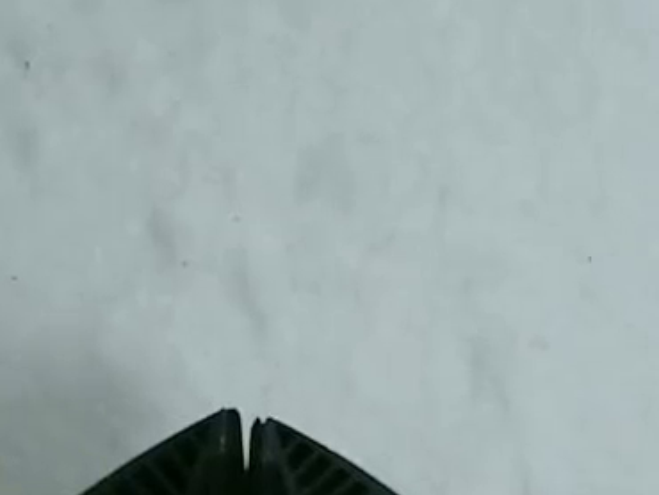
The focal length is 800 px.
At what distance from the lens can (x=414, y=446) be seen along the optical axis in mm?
176

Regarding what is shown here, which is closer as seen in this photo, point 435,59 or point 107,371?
point 107,371

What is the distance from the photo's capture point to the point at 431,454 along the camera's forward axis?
0.178m

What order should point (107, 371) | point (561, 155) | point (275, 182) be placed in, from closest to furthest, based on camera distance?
point (107, 371) → point (275, 182) → point (561, 155)

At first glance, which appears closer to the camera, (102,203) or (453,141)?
(102,203)

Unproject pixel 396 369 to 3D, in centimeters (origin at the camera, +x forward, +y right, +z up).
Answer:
(17.9, 1.5, -2.7)

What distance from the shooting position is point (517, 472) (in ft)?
0.613

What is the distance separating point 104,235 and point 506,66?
0.368 ft

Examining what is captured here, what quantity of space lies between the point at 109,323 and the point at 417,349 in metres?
0.069

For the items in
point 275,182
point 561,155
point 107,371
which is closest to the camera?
point 107,371

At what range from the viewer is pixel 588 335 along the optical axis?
205 mm

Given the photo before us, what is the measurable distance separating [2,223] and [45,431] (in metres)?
0.041

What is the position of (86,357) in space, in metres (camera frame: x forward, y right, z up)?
(0.153, -0.047, -0.021)

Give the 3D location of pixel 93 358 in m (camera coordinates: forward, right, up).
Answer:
(0.153, -0.046, -0.022)

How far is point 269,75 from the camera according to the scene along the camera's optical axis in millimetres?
185

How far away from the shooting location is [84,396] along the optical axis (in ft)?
0.494

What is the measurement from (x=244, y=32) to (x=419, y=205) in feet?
0.184

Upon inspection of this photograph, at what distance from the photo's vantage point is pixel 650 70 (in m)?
0.232

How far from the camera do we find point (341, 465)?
0.112 metres

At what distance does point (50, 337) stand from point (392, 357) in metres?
0.073

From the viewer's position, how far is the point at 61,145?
0.163 metres

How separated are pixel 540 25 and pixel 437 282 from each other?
0.079m
